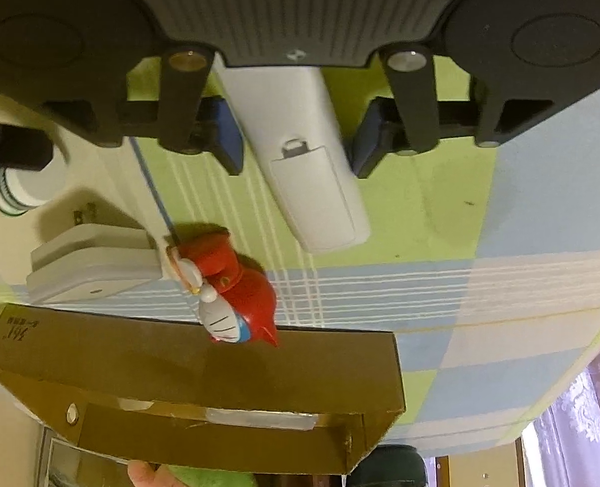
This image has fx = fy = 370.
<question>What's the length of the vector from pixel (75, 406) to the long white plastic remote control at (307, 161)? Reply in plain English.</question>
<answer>Looks like 16.3 inches.</answer>
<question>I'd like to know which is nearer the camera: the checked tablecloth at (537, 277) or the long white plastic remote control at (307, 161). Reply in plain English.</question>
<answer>The long white plastic remote control sits closer.</answer>
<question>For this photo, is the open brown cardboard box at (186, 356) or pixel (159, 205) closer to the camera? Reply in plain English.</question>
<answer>Pixel (159, 205), it seems.</answer>
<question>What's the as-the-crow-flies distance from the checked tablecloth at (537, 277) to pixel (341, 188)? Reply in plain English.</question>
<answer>I get 6.7 inches.</answer>
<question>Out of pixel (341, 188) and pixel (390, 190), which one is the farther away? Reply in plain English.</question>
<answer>I think pixel (390, 190).</answer>
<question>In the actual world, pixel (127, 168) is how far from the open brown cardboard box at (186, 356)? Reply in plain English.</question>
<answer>It comes to 5.3 inches.</answer>
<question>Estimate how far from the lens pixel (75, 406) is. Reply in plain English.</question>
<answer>Around 14.1 inches.</answer>
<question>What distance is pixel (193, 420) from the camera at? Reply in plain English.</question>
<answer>That's 15.6 inches.</answer>
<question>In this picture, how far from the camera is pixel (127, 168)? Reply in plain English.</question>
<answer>I'd estimate 6.7 inches.</answer>
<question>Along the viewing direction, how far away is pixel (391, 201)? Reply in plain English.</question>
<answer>About 7.3 inches from the camera.</answer>
